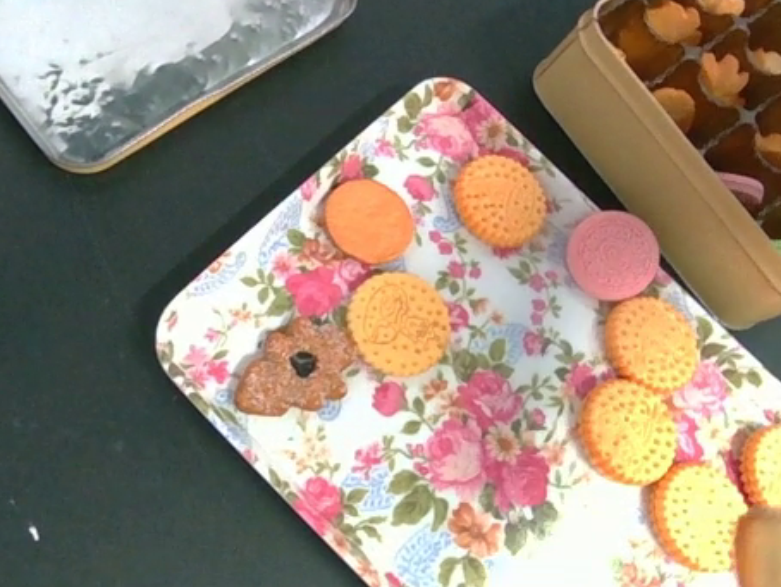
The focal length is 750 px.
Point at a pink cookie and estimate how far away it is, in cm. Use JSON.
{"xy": [614, 243], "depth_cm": 37.2}
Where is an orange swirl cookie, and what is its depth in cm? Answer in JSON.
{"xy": [396, 315], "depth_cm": 33.5}
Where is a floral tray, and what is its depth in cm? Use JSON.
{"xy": [437, 475], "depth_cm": 32.1}
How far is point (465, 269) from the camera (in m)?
0.359
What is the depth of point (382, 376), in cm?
32.9
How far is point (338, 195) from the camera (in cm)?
34.8
